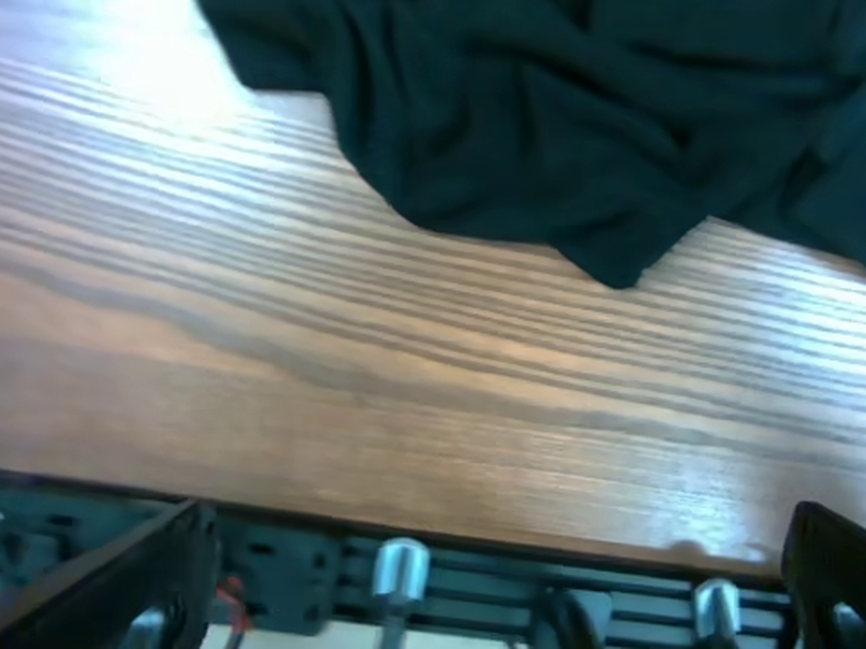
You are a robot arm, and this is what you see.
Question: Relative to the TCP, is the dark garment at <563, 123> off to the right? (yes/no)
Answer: yes

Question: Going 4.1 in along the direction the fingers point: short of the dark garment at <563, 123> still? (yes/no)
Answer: yes

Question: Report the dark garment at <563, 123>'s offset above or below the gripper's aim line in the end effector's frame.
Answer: up 1.3 in

